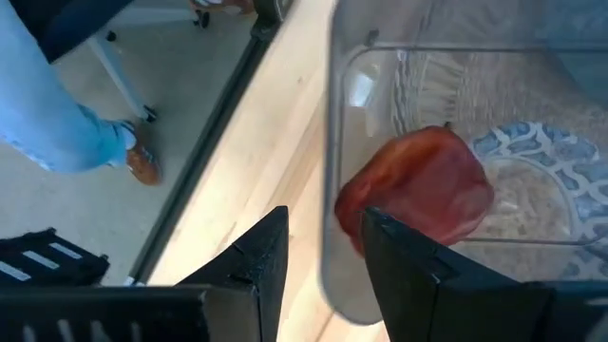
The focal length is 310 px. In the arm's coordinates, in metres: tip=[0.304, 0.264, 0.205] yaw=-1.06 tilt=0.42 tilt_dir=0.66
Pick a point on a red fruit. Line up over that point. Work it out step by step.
Red fruit: at (412, 194)
Where the gripper would land: (324, 200)
Error right in the image ~ 0.038 m
Error up in the image ~ 0.009 m
Image right, in the arm's axes = (cos(yaw), sin(yaw)) = (cos(-1.06), sin(-1.06)) = (0.489, -0.872)
Image up, in the arm's axes = (-sin(yaw), cos(yaw)) = (0.872, 0.489)
Move = error right * image right + error up * image up = 0.038 * (0.489, -0.872) + 0.009 * (0.872, 0.489) = (0.026, -0.029) m
Target = tip + move = (0.304, 0.264) + (0.026, -0.029) = (0.330, 0.235) m
Distance to move = sqrt(0.026**2 + (-0.029)**2) = 0.039 m
Lined up already (within 0.02 m)? 0.039 >= 0.02, so no
